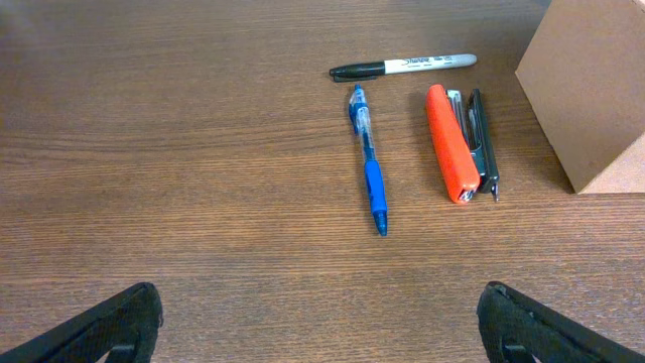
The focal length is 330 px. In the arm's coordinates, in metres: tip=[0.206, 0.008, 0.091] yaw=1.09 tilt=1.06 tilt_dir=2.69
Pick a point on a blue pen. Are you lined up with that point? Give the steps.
Blue pen: at (359, 111)
Going straight down, the gripper lands at: (332, 349)
Offset right in the image: about 0.025 m
Offset up in the image: about 0.175 m
Image right, in the arm's axes = (cos(yaw), sin(yaw)) = (cos(1.09), sin(1.09)) = (0.462, 0.887)
Image up, in the arm's axes = (-sin(yaw), cos(yaw)) = (-0.887, 0.462)
Move = offset right * image right + offset up * image up = 0.025 * (0.462, 0.887) + 0.175 * (-0.887, 0.462) = (-0.144, 0.103) m
Target = tip + move = (0.206, 0.008) + (-0.144, 0.103) = (0.062, 0.111) m
Distance to move = sqrt((-0.144)^2 + 0.103^2) = 0.177 m
Lined up (within 0.02 m)? 0.177 >= 0.02, so no
